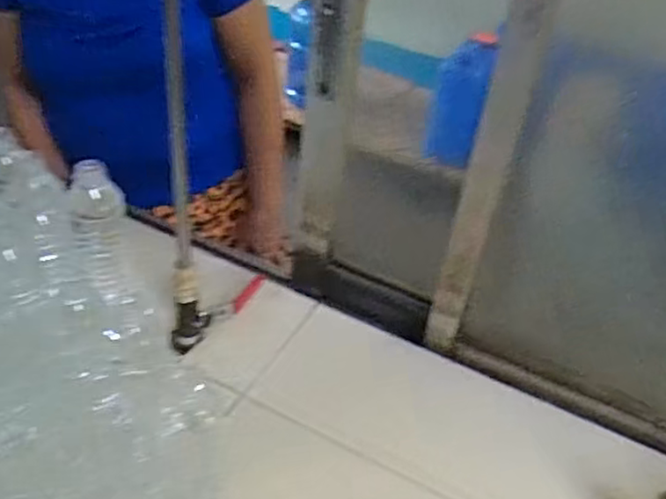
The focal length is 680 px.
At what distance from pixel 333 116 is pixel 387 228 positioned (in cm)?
15.1

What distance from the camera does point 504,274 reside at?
68.9 centimetres

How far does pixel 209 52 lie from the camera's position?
102.6cm

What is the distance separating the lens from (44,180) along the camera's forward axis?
67.5 cm

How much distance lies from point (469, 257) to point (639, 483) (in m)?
0.269

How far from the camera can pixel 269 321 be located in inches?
30.27

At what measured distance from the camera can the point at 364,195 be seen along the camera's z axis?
0.777m

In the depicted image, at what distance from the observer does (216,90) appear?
41.84 inches

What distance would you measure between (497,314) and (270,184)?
59.3 centimetres

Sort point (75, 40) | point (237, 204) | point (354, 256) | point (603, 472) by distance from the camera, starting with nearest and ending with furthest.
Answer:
point (603, 472)
point (354, 256)
point (75, 40)
point (237, 204)

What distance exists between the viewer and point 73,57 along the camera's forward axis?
978 millimetres

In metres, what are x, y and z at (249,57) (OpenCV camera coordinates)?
(-0.134, -0.309, 1.088)

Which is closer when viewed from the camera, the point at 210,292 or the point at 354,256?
the point at 210,292

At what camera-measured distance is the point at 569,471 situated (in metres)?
0.670

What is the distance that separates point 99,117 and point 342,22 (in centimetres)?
51.4

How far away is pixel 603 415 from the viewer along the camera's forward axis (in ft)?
2.305

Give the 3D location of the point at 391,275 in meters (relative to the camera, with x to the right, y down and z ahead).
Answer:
(0.072, 0.032, 0.824)

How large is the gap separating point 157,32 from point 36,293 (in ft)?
1.684

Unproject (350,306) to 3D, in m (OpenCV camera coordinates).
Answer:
(0.023, 0.073, 0.863)

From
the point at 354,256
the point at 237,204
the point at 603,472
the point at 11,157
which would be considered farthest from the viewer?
the point at 237,204

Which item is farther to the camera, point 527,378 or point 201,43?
point 201,43

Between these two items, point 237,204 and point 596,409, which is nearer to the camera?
point 596,409

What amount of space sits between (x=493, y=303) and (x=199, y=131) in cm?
57.7
